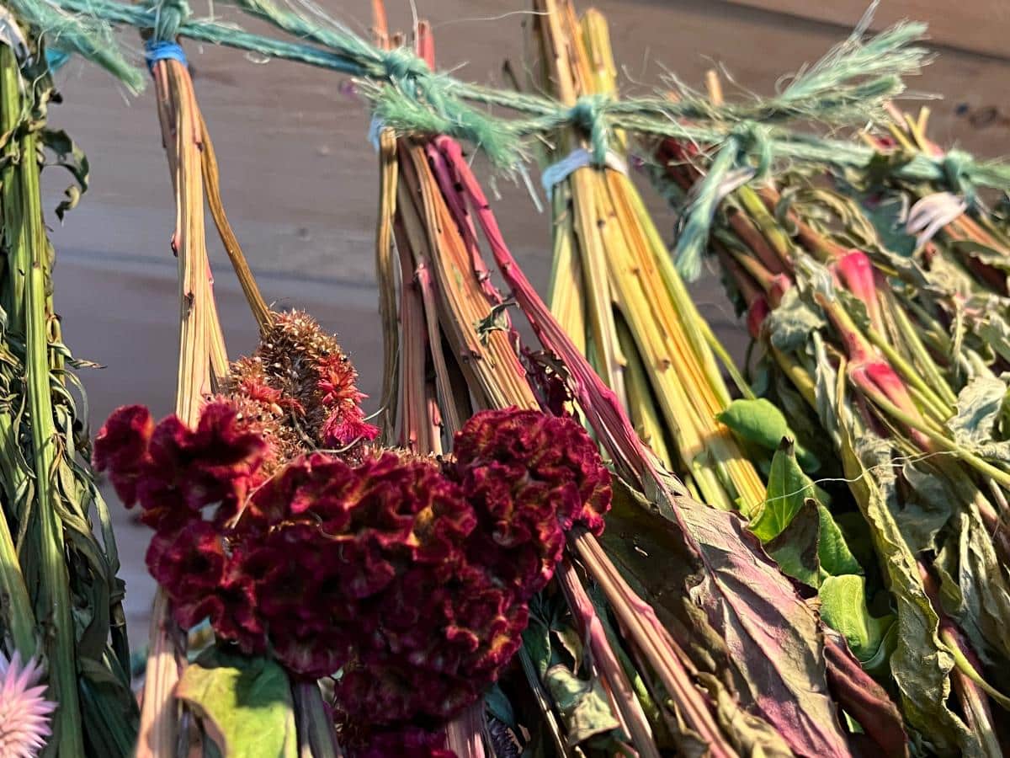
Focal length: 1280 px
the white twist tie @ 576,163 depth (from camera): 49.2 cm.
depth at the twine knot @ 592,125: 48.9 cm.
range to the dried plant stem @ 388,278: 41.3 cm.
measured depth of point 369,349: 63.9 cm.
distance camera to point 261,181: 58.7 cm.
